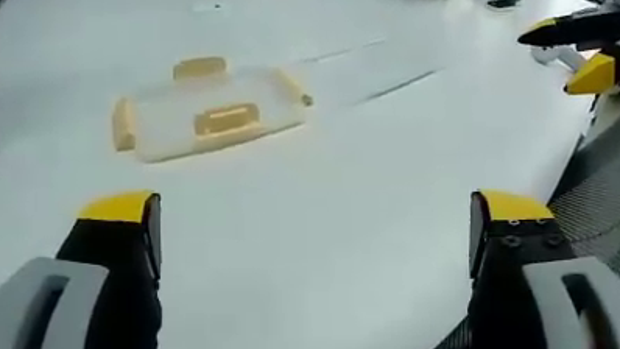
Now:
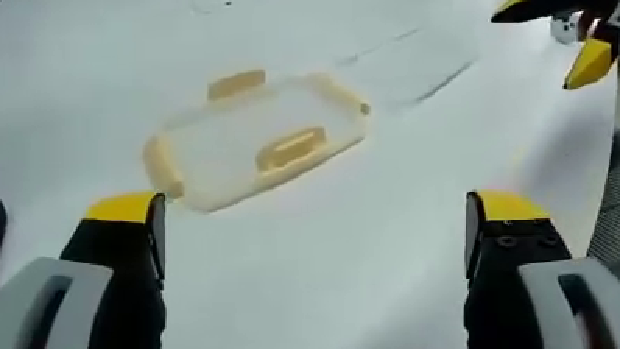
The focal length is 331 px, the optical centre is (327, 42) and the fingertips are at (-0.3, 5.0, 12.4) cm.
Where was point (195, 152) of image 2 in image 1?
[153, 117]
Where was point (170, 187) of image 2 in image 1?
[123, 139]
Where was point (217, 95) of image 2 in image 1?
[180, 76]
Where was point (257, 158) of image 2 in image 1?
[195, 122]
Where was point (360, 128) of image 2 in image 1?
[300, 115]
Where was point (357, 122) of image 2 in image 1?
[298, 109]
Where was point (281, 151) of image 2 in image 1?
[216, 120]
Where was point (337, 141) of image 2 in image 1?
[275, 122]
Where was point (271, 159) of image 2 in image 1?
[208, 125]
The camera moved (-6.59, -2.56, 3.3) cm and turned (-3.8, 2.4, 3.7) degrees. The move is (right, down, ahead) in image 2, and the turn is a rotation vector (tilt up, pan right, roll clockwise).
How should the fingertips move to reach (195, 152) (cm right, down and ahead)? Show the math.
In image 1: (153, 117)
Lens distortion: too large to triangulate
Estimated depth: about 25.3 cm
Right of the camera: about -11.2 cm
Down from the camera: about 9.3 cm
Offset = (right, down, depth) - fingertips = (-11.2, 9.3, 25.3) - (-0.3, 5.0, 12.4) = (-10.9, 4.3, 12.9) cm
Between the fingers? no
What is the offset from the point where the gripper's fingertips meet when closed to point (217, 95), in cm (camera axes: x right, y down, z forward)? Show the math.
In image 1: (180, 76)
Lens distortion: too large to triangulate
Estimated depth: about 29.2 cm
Right of the camera: about -10.2 cm
Down from the camera: about 5.0 cm
Offset = (right, down, depth) - fingertips = (-10.2, 5.0, 29.2) - (-0.3, 5.0, 12.4) = (-9.9, 0.0, 16.8) cm
Between the fingers? no
